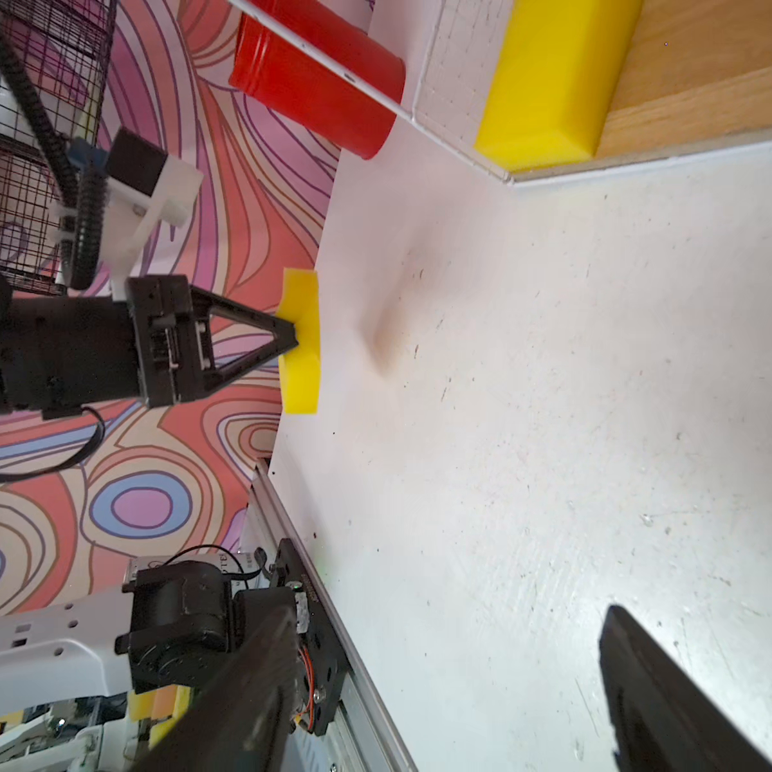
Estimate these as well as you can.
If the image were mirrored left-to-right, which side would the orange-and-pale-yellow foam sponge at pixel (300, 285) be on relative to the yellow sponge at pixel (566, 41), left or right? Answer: right
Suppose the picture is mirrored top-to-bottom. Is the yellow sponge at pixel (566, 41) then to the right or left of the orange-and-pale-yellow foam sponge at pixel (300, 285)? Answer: right
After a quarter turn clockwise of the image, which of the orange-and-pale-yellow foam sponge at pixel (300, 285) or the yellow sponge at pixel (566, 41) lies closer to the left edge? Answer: the orange-and-pale-yellow foam sponge
